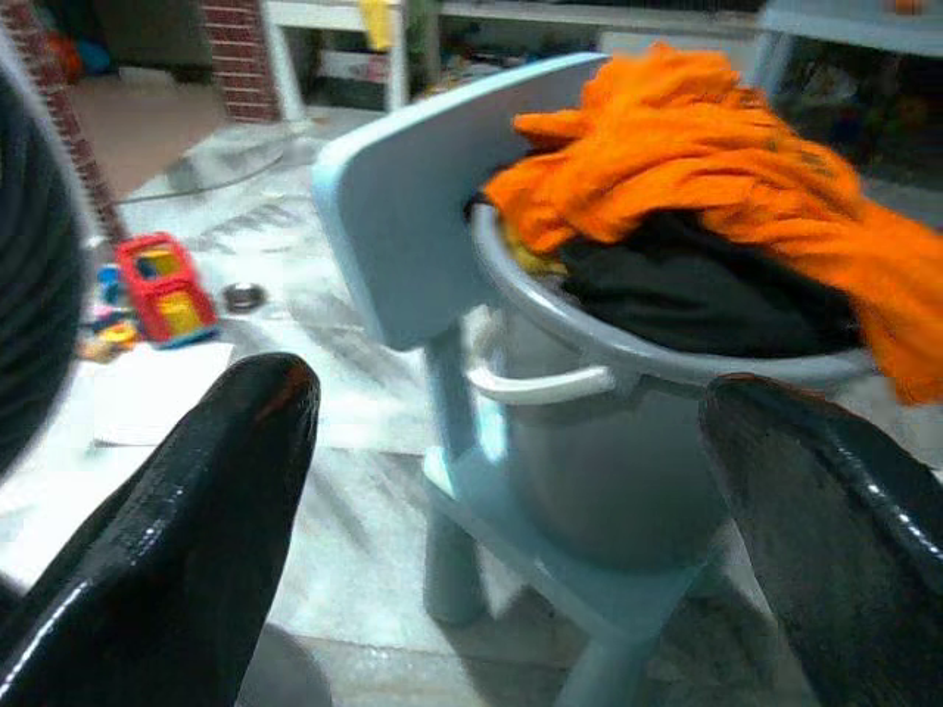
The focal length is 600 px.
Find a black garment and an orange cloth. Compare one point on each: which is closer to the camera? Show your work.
Black garment: pixel (693, 290), depth ~ 32.4 cm
Orange cloth: pixel (666, 133), depth ~ 36.6 cm
Compare the depths: 32.4 < 36.6
Answer: black garment
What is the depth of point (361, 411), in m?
1.05
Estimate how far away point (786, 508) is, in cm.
7.8
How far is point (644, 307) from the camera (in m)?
0.33
